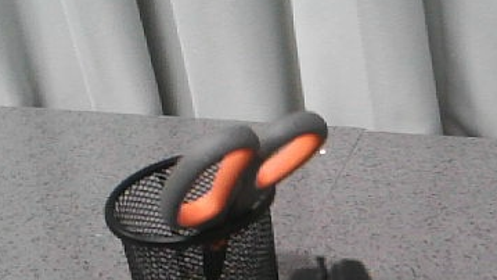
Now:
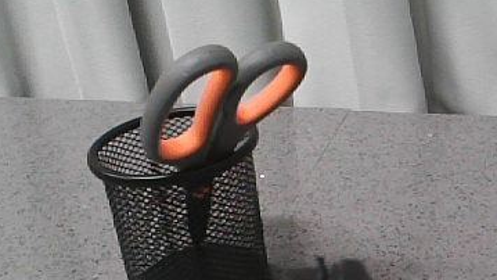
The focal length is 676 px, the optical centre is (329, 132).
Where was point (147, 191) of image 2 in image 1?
[166, 252]
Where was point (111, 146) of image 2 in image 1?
[128, 195]
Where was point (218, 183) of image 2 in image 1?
[235, 240]
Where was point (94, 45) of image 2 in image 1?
[107, 57]
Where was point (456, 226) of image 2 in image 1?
[472, 267]
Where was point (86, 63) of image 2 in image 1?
[98, 75]
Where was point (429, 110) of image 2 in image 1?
[444, 130]
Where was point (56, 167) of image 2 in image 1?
[69, 188]
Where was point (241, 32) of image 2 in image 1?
[256, 48]
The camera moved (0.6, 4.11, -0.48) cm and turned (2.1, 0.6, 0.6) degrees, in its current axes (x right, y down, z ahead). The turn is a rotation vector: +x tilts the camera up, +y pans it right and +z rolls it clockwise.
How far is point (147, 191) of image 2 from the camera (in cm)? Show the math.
In image 1: (166, 252)
Lens distortion: small
Corrected for the turn = (166, 252) rotated by (-2.1, -0.6, -0.6) degrees = (159, 280)
Parallax in y = 280 - 191 = 89 px
Pixels from centre = 280 - 132 = 148 px
Depth = (focal length * move down - pixels from centre * move ahead) / parallax = (676 * 4.11 - 148 * (-0.48)) / 89 = (2778.36 - (-71.04)) / 89 = 2849.4 / 89 = 32.0 cm
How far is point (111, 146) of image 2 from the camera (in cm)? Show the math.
In image 1: (128, 195)
Lens distortion: small
Corrected for the turn = (128, 195) rotated by (-2.1, -0.6, -0.6) degrees = (120, 222)
Parallax in y = 222 - 146 = 76 px
Pixels from centre = 222 - 132 = 90 px
Depth = (focal length * move down - pixels from centre * move ahead) / parallax = (676 * 4.11 - 90 * (-0.48)) / 76 = (2778.36 - (-43.2)) / 76 = 2821.56 / 76 = 37.1 cm
